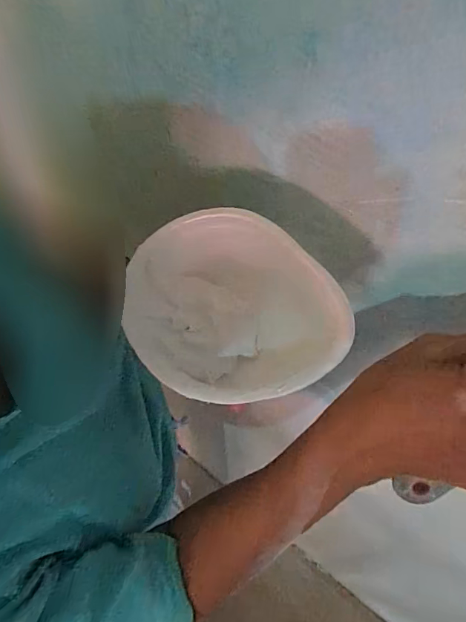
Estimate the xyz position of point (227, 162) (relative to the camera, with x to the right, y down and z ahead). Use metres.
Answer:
(-0.004, -0.116, 0.345)

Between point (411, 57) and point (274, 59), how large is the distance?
0.084m

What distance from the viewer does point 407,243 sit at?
28.6 cm

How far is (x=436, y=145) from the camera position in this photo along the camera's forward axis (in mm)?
230

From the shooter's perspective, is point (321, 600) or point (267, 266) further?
point (321, 600)

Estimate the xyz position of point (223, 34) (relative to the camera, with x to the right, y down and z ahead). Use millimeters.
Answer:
(-6, -170, 272)

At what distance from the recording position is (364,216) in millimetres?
292

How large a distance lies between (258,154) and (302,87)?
6.7 cm

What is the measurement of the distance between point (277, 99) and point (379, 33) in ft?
0.264

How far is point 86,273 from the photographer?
0.835 meters

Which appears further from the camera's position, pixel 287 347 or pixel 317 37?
pixel 287 347

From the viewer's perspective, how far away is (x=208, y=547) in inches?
12.04

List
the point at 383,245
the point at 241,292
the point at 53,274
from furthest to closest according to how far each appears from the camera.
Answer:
the point at 53,274 > the point at 241,292 > the point at 383,245

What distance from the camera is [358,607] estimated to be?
1.255 meters

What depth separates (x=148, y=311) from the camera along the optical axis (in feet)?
0.976

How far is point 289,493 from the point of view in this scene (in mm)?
263

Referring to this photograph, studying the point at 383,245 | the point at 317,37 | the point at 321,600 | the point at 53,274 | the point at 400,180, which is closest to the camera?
the point at 317,37

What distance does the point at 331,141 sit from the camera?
0.273m

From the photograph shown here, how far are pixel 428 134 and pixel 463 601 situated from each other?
1.012 meters

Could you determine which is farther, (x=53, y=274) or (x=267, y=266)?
(x=53, y=274)

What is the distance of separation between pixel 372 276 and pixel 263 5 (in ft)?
0.603

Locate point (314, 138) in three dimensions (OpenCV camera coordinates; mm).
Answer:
(51, -109, 281)

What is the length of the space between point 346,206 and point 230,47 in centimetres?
12.4
